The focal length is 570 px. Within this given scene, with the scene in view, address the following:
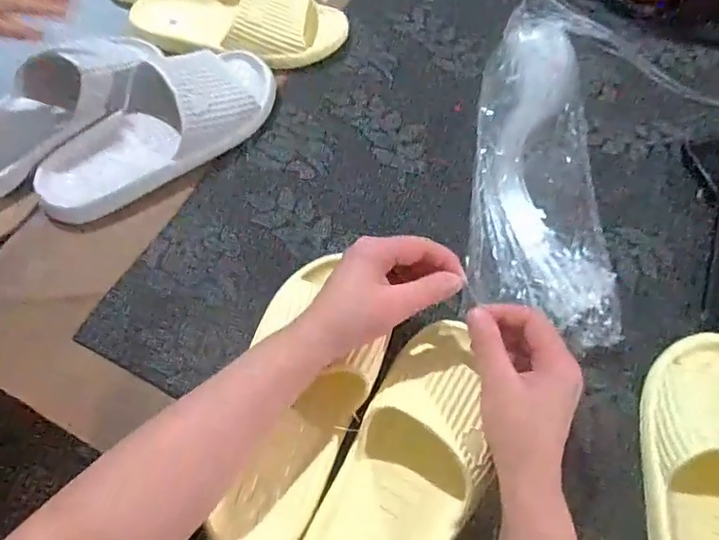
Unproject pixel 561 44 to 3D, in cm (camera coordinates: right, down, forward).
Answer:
(23.7, -26.7, 68.9)

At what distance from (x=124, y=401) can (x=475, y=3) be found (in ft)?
2.099

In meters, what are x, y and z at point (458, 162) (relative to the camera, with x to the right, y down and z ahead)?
(0.103, -0.114, 0.608)

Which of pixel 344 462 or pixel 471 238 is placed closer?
pixel 344 462

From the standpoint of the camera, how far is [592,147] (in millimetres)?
641

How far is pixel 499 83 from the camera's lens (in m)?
0.652

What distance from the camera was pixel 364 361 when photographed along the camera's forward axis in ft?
1.409

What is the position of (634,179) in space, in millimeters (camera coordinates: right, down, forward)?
(291, -97, 629)

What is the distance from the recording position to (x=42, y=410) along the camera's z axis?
17.46 inches

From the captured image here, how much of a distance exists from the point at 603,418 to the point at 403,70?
436mm

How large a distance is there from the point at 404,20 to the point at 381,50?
0.208ft

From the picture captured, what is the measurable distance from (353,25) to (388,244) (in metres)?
0.406

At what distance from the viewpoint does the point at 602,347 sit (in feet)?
1.685

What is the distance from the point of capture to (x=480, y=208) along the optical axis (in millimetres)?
570

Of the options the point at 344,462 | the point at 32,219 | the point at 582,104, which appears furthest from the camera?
the point at 582,104

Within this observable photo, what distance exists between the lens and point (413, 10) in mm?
737

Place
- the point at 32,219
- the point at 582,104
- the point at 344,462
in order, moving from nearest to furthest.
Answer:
1. the point at 344,462
2. the point at 32,219
3. the point at 582,104

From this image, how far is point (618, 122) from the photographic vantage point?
0.668 meters

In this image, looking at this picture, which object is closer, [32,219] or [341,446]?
[341,446]

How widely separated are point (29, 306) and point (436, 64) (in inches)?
20.28

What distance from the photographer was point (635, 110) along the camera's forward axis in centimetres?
68.1

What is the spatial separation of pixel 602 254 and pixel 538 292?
0.259 ft
